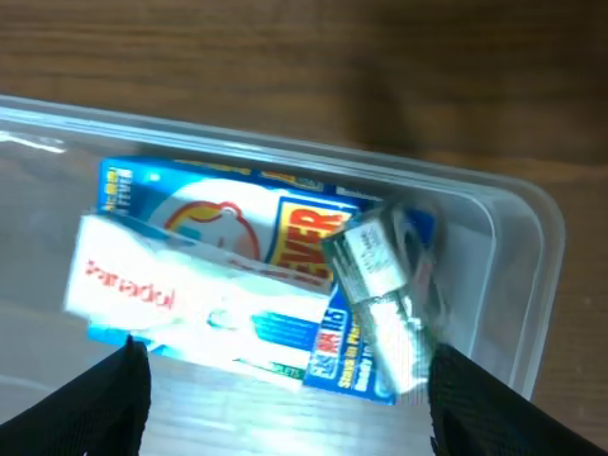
Are the camera and the blue box near (312, 234) separated by more than 16 centimetres?
a: No
b: Yes
b
How long would a straight line from point (483, 381) to point (259, 112) be?
a: 19 centimetres
b: 9 centimetres
a
Is point (483, 381) less than 18 centimetres away from where the picture was taken?
a: No
b: Yes
b
Measure the straight-line distance from the blue box near (312, 234) to the container near (8, 241).
a: 20 centimetres
b: 42 centimetres
a
Which of these is closer to the viewer: point (139, 297) or the container near (8, 241)?
a: the container near (8, 241)
b: point (139, 297)
b
